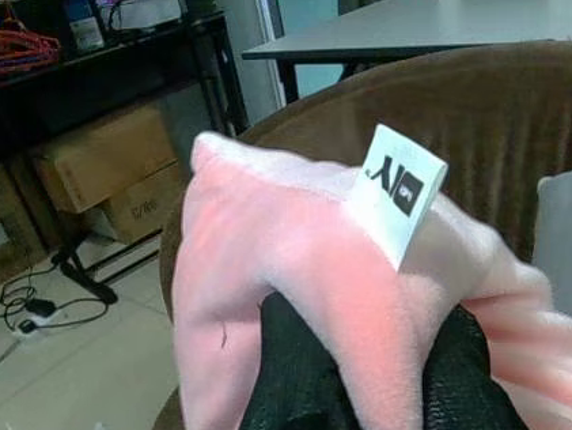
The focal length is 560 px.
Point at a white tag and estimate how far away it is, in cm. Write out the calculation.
Location: (398, 181)
Opposite edges: (369, 233), (415, 143)
Size in the image = sqrt((415 - 369)**2 + (233 - 143)**2) = 101 px
Actual size ~ 1.3 cm
Distance = focal length * actual size / size in the image = 560 * 1.3 / 101 = 7.2 cm
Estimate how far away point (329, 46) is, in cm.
103.6
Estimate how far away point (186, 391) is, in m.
0.13
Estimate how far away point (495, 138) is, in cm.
71.5
